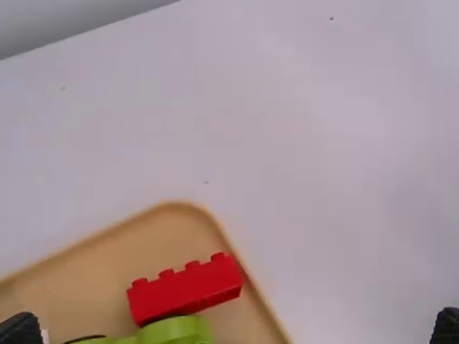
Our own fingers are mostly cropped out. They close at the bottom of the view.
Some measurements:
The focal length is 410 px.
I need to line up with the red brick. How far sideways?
Left 2.9cm
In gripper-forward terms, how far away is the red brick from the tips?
~11.3cm
